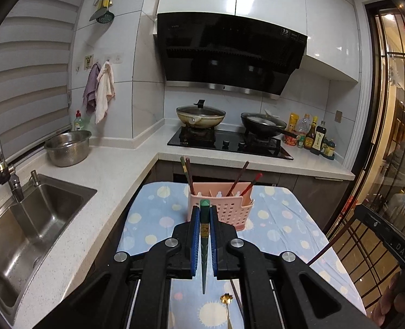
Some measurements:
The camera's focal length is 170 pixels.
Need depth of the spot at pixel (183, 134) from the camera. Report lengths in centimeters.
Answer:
About 103.5cm.
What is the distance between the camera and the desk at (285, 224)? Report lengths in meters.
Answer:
The desk at (285, 224) sits about 0.516m away.
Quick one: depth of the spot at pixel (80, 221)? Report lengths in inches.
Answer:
I'd estimate 14.0in.
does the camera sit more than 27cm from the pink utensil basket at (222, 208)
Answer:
yep
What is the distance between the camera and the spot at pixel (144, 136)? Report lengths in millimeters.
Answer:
Approximately 933mm.
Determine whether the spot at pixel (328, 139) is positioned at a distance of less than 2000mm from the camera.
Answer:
yep
